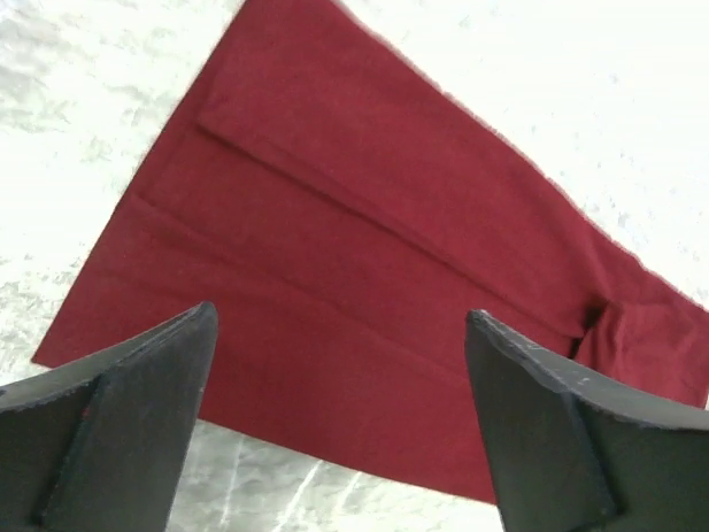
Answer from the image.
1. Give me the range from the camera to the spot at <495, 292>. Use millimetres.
Approximately 344 millimetres.
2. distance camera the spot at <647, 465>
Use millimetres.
Approximately 55 millimetres.
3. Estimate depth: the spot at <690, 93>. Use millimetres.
Approximately 521 millimetres.
